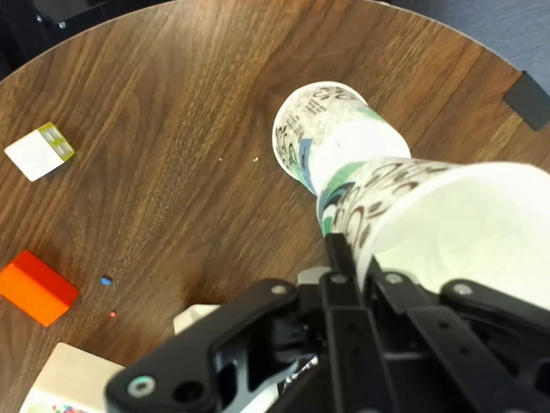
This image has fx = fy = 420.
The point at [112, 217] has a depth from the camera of 36.4 centimetres.
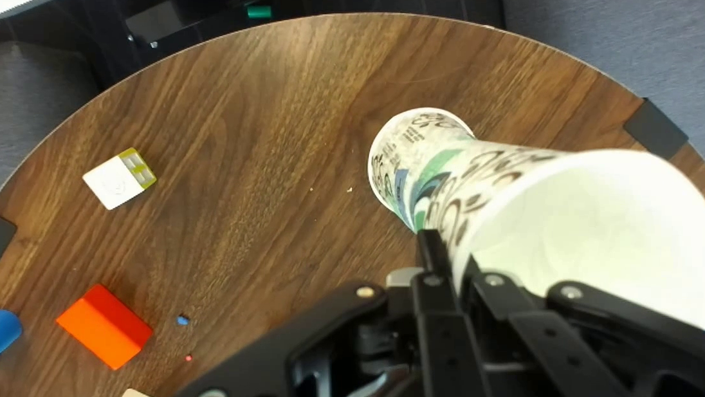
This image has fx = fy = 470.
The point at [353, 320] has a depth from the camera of 11.1 centimetres.
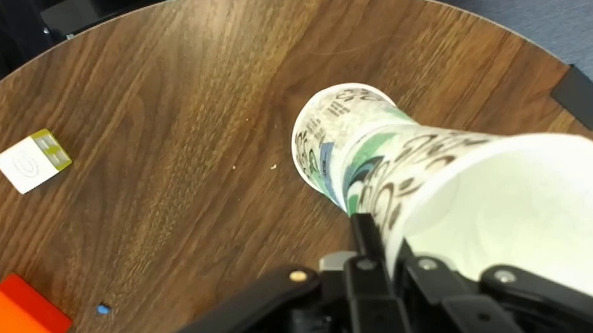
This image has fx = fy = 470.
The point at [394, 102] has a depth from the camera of 35.5 centimetres.
